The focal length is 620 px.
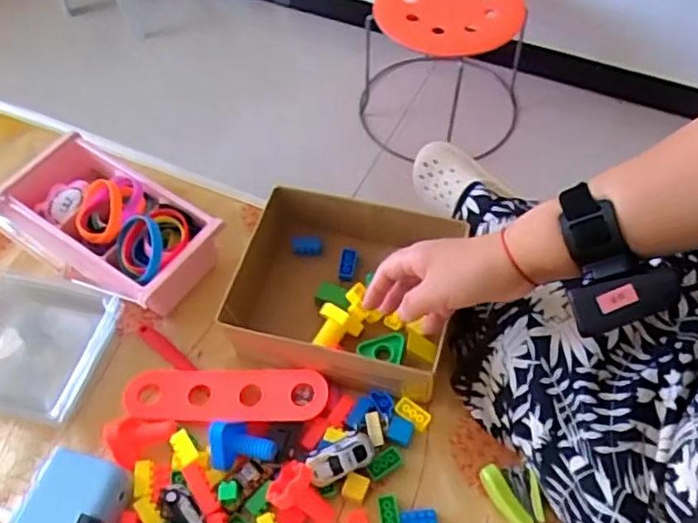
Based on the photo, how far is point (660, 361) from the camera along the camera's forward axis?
1.531ft

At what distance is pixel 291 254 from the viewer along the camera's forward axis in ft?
2.18

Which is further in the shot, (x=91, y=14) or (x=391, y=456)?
(x=91, y=14)

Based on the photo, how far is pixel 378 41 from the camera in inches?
56.99

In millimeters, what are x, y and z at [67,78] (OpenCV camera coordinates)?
(-796, -518, 1753)

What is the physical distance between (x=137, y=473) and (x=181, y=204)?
0.26 m

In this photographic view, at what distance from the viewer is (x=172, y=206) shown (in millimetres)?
634

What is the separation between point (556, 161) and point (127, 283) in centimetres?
98.3

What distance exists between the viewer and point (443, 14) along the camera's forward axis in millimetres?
1067

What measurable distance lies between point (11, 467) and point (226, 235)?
0.29 meters

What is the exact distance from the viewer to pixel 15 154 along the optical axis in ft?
2.48

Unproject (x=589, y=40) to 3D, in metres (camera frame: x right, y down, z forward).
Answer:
(0.460, -0.423, 1.188)

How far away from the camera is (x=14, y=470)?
1.855 feet

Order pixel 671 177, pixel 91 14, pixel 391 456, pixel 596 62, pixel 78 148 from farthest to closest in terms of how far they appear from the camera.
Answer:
pixel 91 14 → pixel 596 62 → pixel 78 148 → pixel 391 456 → pixel 671 177

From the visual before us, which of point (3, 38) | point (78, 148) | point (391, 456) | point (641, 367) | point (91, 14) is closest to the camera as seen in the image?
point (641, 367)

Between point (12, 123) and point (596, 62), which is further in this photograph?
point (596, 62)

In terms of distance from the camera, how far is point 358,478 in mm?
550

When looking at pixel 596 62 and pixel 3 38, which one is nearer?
pixel 596 62

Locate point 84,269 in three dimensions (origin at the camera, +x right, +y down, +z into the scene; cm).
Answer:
(-26.4, 0.8, 61.6)

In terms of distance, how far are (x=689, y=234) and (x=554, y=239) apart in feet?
0.27

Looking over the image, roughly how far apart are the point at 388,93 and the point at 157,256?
0.79m

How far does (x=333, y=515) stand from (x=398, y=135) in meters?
0.93

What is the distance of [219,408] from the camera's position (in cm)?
60.4
